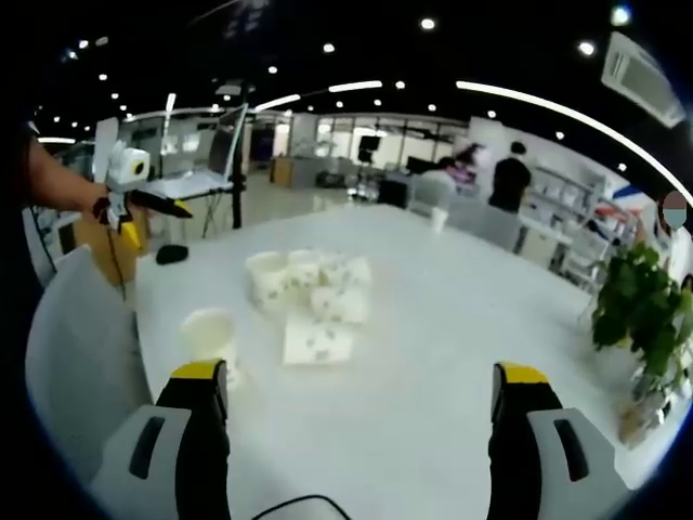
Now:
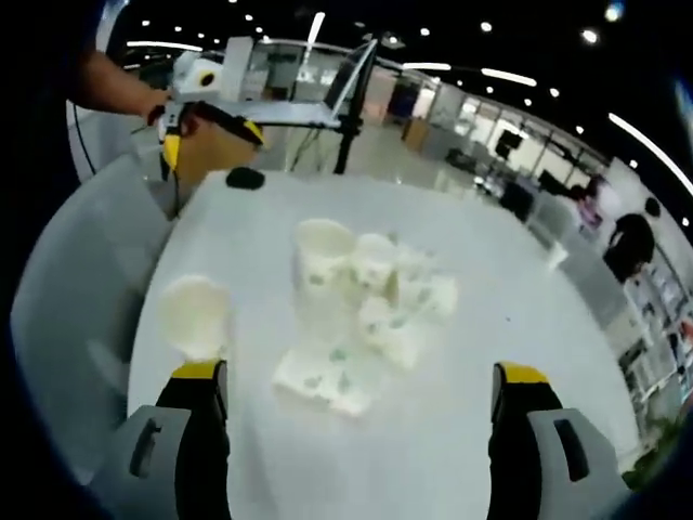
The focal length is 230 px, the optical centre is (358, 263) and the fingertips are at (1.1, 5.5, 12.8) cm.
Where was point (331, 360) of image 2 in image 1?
[316, 324]
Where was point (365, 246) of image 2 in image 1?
[294, 258]
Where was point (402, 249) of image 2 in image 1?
[319, 253]
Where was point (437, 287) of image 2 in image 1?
[353, 268]
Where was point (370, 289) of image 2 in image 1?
[311, 286]
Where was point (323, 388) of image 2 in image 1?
[317, 344]
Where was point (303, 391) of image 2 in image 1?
[308, 354]
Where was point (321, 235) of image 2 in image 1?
[264, 262]
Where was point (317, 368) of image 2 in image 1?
[309, 332]
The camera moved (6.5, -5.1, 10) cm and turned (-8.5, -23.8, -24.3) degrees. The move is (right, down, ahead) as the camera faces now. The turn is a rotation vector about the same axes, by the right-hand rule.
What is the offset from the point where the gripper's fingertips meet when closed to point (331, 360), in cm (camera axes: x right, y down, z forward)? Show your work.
Match in image 1: (316, 324)
Lens distortion: small
With the camera's turn undone = (316, 324) rotated by (8.5, 23.8, 24.3) degrees = (396, 287)
Shift in y = 287 - 360 = -73 px
Pixels from centre = 287 - 263 = 24 px
Depth = (focal length * move down - pixels from centre * move ahead) / shift = (230 * (-5.1) - 24 * 10) / (-73) = (-1173 - 240) / (-73) = -1413 / (-73) = 19.4 cm
Right of the camera ~ -2.4 cm
Down from the camera ~ 8.7 cm
Offset = (right, down, depth) - fingertips = (-2.4, 8.7, 19.4) - (1.1, 5.5, 12.8) = (-3.5, 3.2, 6.6) cm
Would the fingertips close on that exact spot? no
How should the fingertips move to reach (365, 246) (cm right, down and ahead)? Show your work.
Match in image 1: (294, 258)
Lens distortion: small
With the camera's turn undone = (294, 258) rotated by (8.5, 23.8, 24.3) degrees = (403, 219)
Shift in x = 403 - 365 = 38 px
Pixels from centre = 403 - 358 = 45 px
Depth = (focal length * move right - pixels from centre * move ahead) / shift = (230 * 6.5 - 45 * 10) / 38 = (1495 - 450) / 38 = 1045 / 38 = 27.5 cm
Right of the camera = (x - centre x) * depth / focal length = (365 - 358) * 27.5 / 230 = 0.8 cm
Down from the camera = (y - centre y) * depth / focal length = (246 - 263) * 27.5 / 230 = -2.0 cm
Offset = (right, down, depth) - fingertips = (0.8, -2.0, 27.5) - (1.1, 5.5, 12.8) = (-0.3, -7.5, 14.7) cm
Would the fingertips close on that exact spot? no
